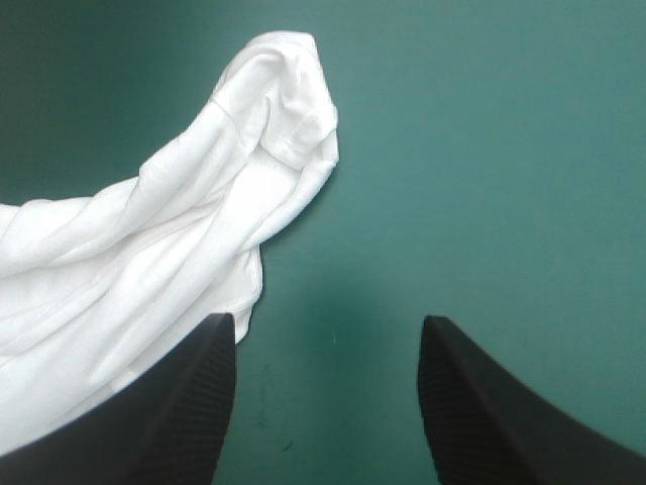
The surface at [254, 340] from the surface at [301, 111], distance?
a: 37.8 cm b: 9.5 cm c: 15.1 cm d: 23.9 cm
c
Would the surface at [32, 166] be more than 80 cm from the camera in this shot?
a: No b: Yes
a
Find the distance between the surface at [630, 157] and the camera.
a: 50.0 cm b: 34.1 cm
b
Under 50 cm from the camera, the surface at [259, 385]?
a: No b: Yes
b
